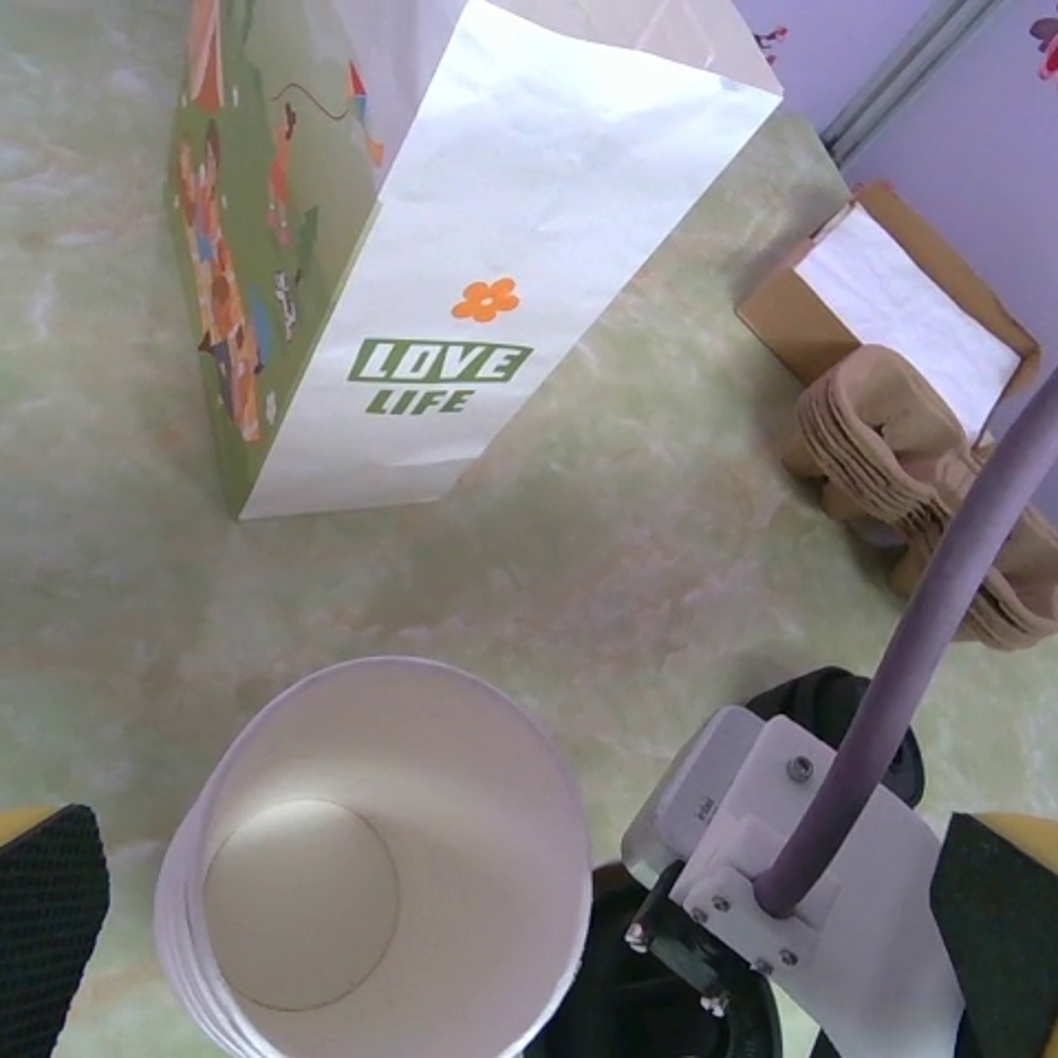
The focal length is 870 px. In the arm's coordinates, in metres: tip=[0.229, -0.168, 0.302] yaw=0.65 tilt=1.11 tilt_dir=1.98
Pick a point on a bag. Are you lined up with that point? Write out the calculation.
Bag: pixel (422, 188)
Spot straight below the gripper: (224, 950)
Error right in the image ≈ 0.003 m
Error up in the image ≈ 0.191 m
Image right, in the arm's axes = (cos(yaw), sin(yaw)) = (cos(0.65), sin(0.65)) = (0.796, 0.605)
Image up, in the arm's axes = (-sin(yaw), cos(yaw)) = (-0.605, 0.796)
Move = error right × image right + error up × image up = 0.003 × (0.796, 0.605) + 0.191 × (-0.605, 0.796) = (-0.113, 0.154) m
Target = tip + move = (0.229, -0.168) + (-0.113, 0.154) = (0.116, -0.014) m
Length of the move = √((-0.113)² + 0.154²) = 0.191 m
Lined up (within 0.02 m)? 0.191 ≥ 0.02, so no
